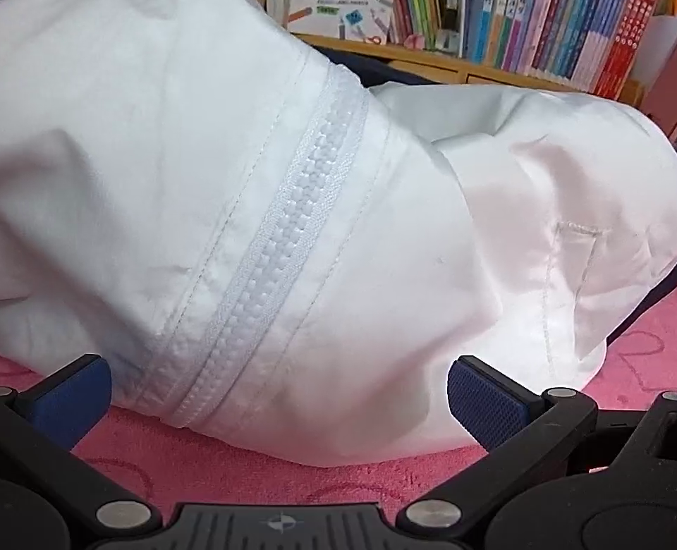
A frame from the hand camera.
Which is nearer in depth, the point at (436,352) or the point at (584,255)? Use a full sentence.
Between the point at (436,352) and the point at (584,255), the one closer to the camera is the point at (436,352).
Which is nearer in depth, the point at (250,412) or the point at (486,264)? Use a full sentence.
Between the point at (250,412) and the point at (486,264), the one closer to the camera is the point at (250,412).
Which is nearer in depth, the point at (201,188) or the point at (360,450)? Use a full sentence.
Between the point at (201,188) and the point at (360,450), the one closer to the camera is the point at (201,188).
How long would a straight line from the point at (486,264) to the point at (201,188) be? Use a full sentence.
The segment joining the point at (486,264) and the point at (201,188) has a length of 94 mm.
